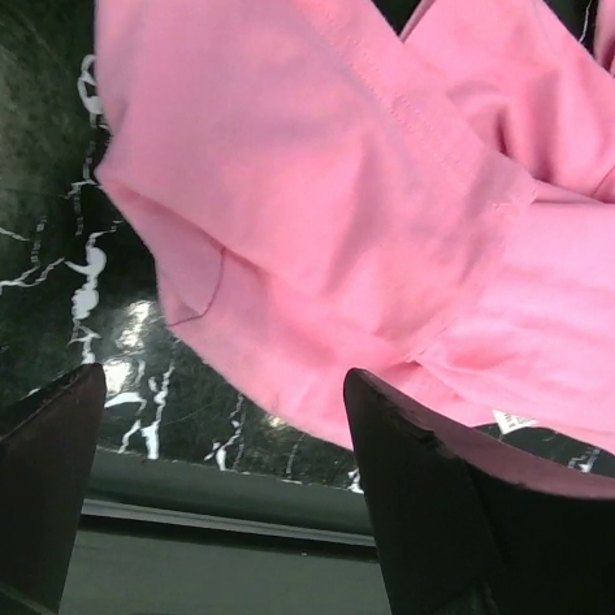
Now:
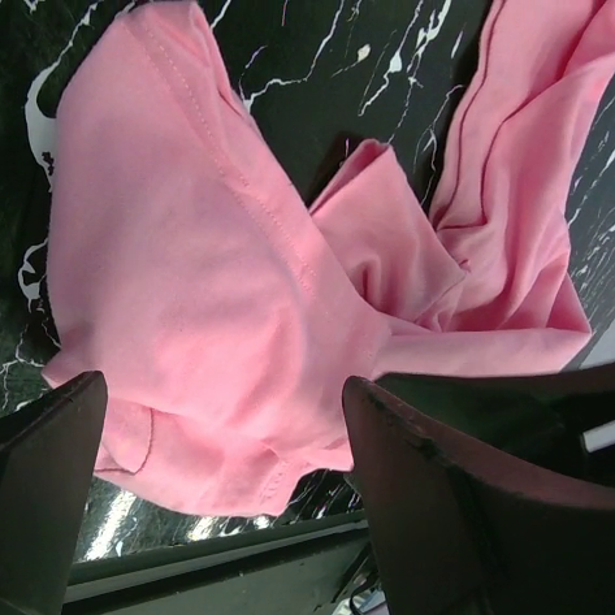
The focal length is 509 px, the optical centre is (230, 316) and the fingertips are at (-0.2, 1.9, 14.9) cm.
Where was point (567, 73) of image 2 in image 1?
out of view
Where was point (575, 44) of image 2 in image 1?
out of view
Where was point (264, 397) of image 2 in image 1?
[357, 251]
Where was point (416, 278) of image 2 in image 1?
[574, 127]
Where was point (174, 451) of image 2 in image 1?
[255, 310]
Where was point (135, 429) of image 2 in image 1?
[201, 263]
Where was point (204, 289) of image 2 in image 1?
[266, 104]
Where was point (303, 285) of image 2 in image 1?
[398, 118]
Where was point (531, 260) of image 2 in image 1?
out of view
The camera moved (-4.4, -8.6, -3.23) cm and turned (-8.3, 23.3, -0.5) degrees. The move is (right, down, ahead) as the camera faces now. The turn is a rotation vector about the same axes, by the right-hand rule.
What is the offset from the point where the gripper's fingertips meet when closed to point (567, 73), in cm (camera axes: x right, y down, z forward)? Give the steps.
Match in image 1: out of view, so can't triangulate
Depth ≈ 26.2 cm
Right of the camera ≈ 17.6 cm
Down from the camera ≈ -12.7 cm
Offset = (right, down, depth) − fingertips = (17.6, -12.7, 26.2) − (-0.2, 1.9, 14.9) = (17.8, -14.6, 11.3) cm
Between the fingers? no
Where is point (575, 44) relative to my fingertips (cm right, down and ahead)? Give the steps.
Match in image 1: out of view, so can't triangulate
Depth ≈ 26.2 cm
Right of the camera ≈ 18.0 cm
Down from the camera ≈ -14.2 cm
Offset = (right, down, depth) − fingertips = (18.0, -14.2, 26.2) − (-0.2, 1.9, 14.9) = (18.2, -16.1, 11.3) cm
Between the fingers? no
